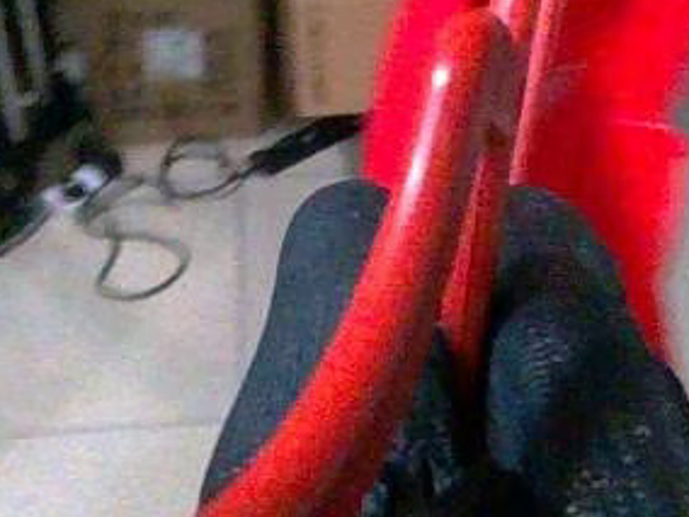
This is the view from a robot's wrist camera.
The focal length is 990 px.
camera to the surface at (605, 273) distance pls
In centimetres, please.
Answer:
7.5
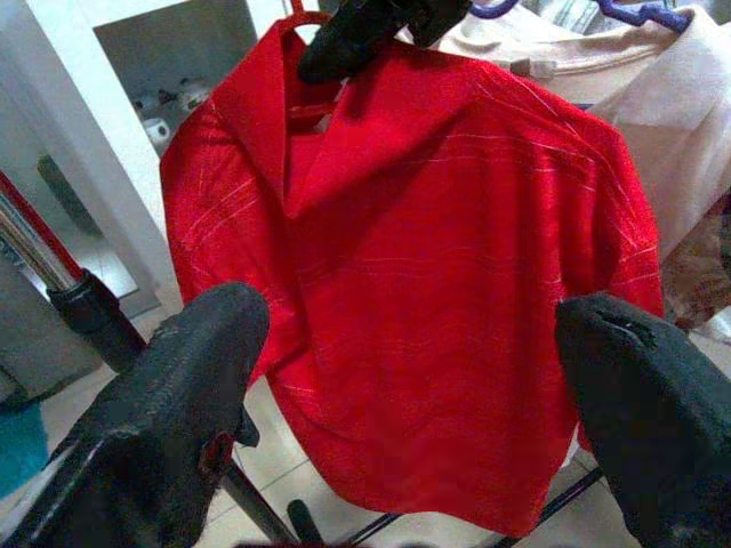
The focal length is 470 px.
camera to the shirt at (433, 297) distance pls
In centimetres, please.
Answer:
36.8
